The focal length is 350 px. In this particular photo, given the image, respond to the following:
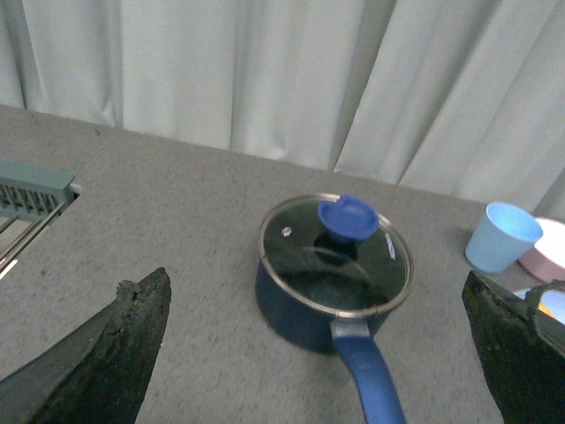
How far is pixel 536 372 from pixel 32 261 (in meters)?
0.48

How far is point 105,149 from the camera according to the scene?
1.964 feet

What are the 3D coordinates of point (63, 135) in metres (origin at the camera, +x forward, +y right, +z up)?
(0.611, -0.383, 0.144)

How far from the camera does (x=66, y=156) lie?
568 millimetres

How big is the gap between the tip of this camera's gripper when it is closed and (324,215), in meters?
0.24

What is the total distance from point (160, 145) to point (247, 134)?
15.8cm

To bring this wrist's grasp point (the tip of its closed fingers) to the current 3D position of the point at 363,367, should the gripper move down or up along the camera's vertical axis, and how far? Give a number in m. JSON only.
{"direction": "down", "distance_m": 0.096}

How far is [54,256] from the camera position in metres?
0.42

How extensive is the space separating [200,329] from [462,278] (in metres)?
0.37

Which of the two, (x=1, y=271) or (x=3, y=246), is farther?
(x=3, y=246)

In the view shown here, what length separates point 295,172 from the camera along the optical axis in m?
0.64

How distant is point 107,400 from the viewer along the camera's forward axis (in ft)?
0.23

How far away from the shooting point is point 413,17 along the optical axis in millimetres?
474

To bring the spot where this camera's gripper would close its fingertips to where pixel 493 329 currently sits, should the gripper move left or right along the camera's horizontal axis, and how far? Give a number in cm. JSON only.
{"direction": "right", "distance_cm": 4.1}

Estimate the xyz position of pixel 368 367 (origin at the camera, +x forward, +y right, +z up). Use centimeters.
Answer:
(26.9, 6.6, -11.4)

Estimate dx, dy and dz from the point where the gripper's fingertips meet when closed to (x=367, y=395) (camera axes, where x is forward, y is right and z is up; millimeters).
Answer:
(149, 51, -109)

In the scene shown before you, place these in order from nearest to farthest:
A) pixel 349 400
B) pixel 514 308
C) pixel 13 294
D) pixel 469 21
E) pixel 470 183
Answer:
pixel 514 308, pixel 349 400, pixel 13 294, pixel 469 21, pixel 470 183

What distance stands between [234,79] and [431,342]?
48.2 cm

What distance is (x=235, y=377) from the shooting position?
34.1cm

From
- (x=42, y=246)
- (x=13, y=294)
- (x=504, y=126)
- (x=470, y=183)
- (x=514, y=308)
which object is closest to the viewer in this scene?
(x=514, y=308)

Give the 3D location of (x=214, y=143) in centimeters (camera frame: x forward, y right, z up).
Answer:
(65.1, -12.5, 13.7)

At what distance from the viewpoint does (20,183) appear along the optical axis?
511 mm

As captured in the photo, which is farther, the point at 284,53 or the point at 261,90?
the point at 261,90

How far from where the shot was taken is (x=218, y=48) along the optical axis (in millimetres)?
540

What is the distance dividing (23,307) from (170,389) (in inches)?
7.20

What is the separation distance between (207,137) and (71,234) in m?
0.29

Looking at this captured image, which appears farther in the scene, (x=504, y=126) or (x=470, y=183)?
(x=470, y=183)
